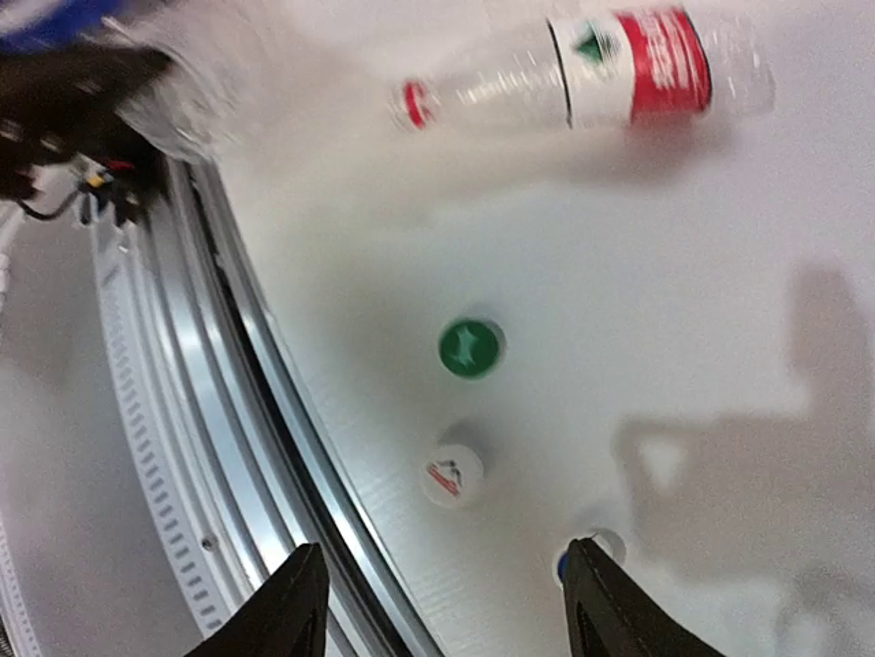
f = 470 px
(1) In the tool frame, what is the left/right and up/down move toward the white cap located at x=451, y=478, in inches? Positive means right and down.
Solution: (0.2, 2.9)
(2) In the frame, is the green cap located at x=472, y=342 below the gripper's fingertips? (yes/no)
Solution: No.
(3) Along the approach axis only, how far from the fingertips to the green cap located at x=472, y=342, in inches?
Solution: 5.8
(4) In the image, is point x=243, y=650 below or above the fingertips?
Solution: Below.
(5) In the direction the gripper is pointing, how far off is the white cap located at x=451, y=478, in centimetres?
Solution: 10.9
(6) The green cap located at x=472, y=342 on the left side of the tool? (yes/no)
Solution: No.
